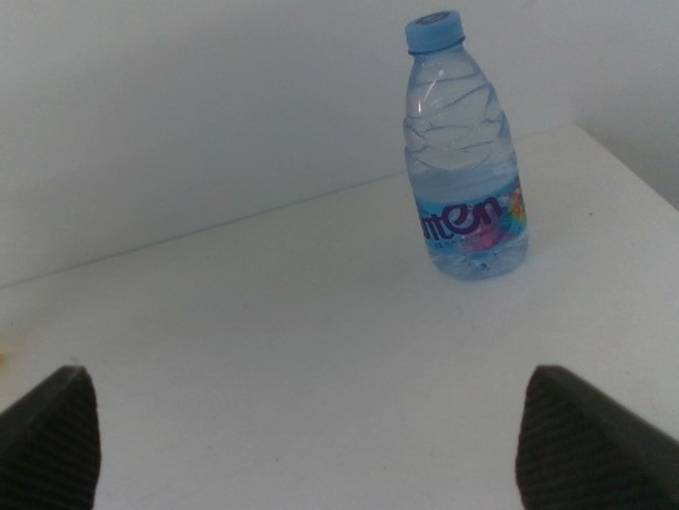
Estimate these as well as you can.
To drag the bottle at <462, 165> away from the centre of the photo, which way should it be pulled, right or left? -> right
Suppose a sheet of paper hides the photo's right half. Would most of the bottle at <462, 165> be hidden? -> yes
